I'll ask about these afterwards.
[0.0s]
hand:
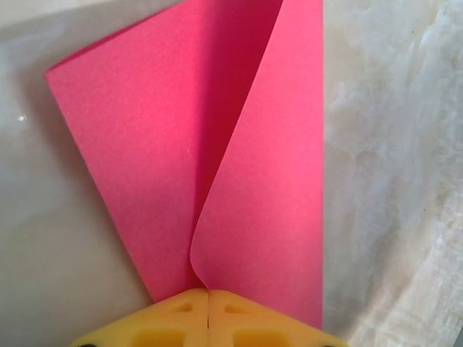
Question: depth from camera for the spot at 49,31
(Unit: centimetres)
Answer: 5.8

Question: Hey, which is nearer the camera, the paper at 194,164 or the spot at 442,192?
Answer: paper at 194,164

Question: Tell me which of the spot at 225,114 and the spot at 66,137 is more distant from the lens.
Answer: spot at 225,114

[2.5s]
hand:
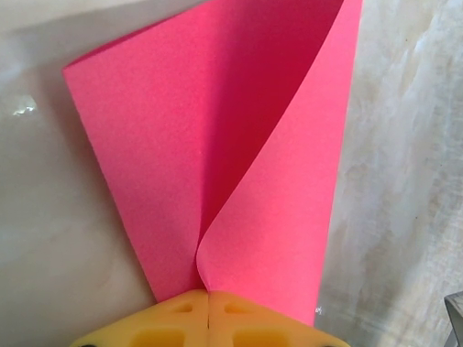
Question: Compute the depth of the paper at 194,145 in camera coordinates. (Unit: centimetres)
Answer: 7.7

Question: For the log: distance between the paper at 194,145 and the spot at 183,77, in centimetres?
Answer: 1.4

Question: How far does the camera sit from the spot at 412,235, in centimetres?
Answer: 21.7

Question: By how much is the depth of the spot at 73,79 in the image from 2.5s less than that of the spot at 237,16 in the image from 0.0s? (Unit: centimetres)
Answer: 2.5

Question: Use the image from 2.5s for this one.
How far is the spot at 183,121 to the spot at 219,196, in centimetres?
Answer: 1.9

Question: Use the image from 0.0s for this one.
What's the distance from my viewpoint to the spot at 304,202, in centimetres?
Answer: 11.0

